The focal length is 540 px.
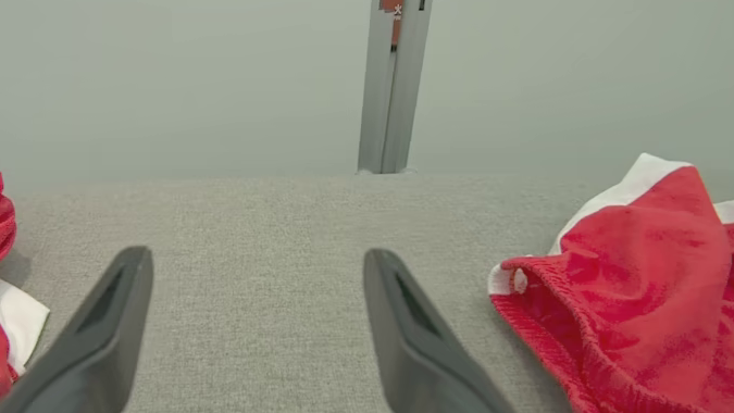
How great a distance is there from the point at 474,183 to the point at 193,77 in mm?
421

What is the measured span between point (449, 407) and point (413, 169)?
0.776 meters

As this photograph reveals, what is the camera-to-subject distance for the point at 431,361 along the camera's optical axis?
3.31 inches

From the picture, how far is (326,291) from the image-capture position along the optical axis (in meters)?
0.321

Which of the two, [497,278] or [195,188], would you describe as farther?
[195,188]

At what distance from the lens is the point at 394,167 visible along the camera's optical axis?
0.841m

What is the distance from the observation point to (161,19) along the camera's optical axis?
663mm

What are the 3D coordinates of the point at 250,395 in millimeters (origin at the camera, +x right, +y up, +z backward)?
(-54, -91, -246)

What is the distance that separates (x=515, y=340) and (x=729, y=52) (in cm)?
76.4

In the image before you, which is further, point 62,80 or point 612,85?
point 612,85

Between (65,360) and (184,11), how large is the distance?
68.7cm

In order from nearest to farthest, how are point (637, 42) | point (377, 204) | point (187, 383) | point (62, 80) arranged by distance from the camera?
point (187, 383) → point (377, 204) → point (62, 80) → point (637, 42)

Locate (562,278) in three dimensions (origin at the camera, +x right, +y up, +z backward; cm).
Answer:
(9.5, -3.6, -28.9)

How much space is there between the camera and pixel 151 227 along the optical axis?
37.2 cm

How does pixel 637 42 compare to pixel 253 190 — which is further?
pixel 637 42

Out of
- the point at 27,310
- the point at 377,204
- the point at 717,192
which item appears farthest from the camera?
the point at 717,192

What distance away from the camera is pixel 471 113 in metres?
0.825

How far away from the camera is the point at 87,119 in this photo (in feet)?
2.273

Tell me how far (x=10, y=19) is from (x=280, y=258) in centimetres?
55.5

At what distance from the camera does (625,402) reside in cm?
23.1

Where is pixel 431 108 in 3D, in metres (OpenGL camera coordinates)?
(0.088, 0.140, -0.809)

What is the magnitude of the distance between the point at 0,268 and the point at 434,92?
2.047ft

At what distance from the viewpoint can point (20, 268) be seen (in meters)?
0.313
